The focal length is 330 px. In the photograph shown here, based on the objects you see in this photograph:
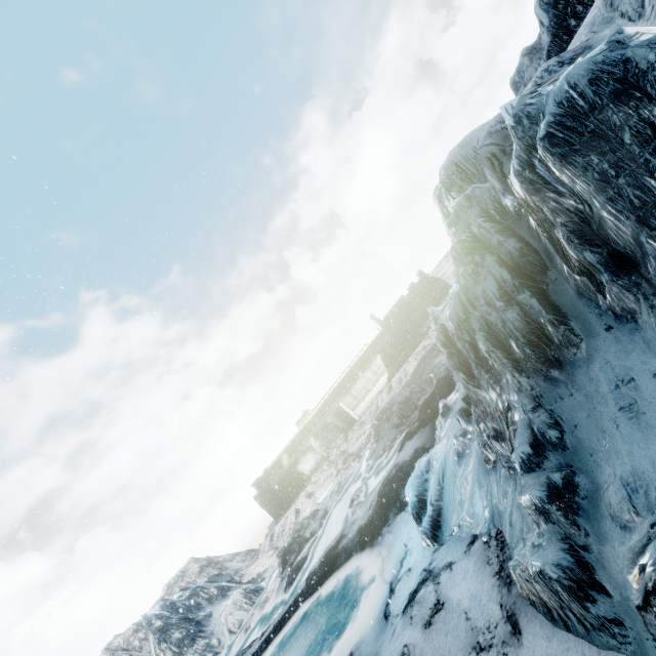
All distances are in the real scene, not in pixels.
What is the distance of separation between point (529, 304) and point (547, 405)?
52.9 inches

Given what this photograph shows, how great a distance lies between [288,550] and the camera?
67.4ft

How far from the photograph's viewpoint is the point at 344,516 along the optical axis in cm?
1803

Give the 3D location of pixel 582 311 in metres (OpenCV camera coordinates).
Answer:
(3.12, -0.21, 4.01)

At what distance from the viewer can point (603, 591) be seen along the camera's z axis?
331cm

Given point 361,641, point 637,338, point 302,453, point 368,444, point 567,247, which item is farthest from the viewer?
point 302,453

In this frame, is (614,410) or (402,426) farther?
(402,426)

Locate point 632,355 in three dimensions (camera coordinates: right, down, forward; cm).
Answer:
(320, 28, 344)

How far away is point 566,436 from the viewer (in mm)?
3930

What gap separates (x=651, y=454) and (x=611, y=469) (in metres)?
0.45

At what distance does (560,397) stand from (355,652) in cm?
765

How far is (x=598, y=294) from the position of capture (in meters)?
3.79

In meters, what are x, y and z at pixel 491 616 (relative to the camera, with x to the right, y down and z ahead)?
(2.32, 4.10, 4.66)

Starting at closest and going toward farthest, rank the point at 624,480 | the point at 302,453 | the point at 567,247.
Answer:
the point at 624,480, the point at 567,247, the point at 302,453

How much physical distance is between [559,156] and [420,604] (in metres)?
7.39

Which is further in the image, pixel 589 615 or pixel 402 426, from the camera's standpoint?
pixel 402 426

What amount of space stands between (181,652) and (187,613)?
312 cm

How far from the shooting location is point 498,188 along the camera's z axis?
5359 mm

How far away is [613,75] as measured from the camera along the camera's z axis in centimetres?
282

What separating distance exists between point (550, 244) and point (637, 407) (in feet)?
7.18

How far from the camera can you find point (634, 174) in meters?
2.96

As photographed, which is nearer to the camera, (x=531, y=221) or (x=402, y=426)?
(x=531, y=221)

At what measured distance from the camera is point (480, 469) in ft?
21.8
